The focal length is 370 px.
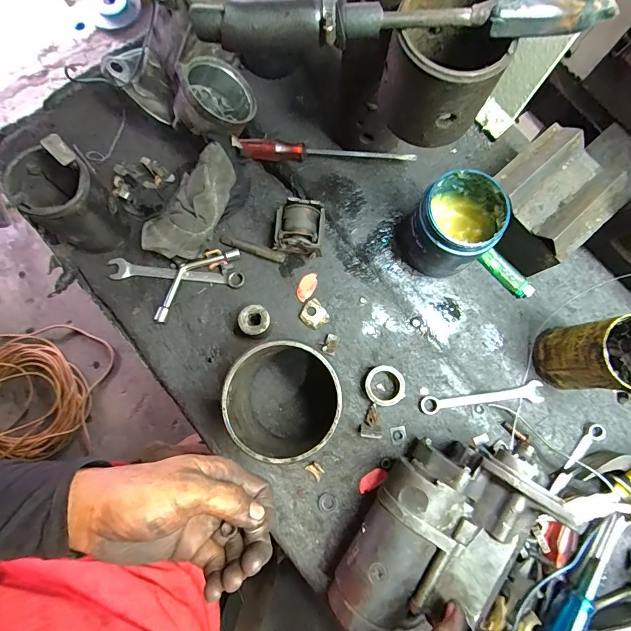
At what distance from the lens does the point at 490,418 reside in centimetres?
43.6

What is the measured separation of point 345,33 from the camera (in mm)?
253

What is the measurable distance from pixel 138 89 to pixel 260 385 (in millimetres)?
372

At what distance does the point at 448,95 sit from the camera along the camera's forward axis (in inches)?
10.37

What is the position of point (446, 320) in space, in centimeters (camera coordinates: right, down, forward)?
(16.4, 0.7, 45.4)

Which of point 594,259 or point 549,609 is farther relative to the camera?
point 594,259

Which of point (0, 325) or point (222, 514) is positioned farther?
point (0, 325)

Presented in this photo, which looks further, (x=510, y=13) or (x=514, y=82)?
(x=514, y=82)

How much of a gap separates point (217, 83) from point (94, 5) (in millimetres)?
2222

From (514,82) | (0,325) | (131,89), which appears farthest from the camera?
(0,325)

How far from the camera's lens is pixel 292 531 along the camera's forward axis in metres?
0.42

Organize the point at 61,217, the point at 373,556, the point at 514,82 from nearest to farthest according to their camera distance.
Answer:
the point at 373,556
the point at 61,217
the point at 514,82

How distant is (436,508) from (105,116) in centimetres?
61.3

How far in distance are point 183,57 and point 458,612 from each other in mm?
577

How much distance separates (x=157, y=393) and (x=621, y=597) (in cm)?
120.8

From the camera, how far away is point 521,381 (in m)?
0.43

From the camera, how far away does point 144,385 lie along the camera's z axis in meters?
1.26

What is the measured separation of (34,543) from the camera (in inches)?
10.21

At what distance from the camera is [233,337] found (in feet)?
1.53

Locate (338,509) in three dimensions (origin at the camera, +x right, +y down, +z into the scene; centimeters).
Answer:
(2.7, 22.1, 42.2)

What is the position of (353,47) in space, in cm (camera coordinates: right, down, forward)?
(3.9, -26.9, 37.1)

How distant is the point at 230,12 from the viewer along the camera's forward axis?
24.8 cm

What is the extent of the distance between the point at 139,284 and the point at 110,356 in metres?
0.95
